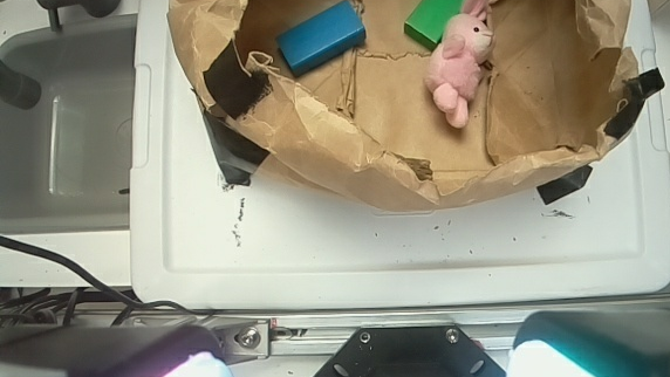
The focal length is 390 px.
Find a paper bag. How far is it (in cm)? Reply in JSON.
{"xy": [355, 128], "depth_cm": 16.6}
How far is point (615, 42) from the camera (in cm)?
18.8
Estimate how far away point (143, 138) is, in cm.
28.4
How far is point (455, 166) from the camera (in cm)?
28.4
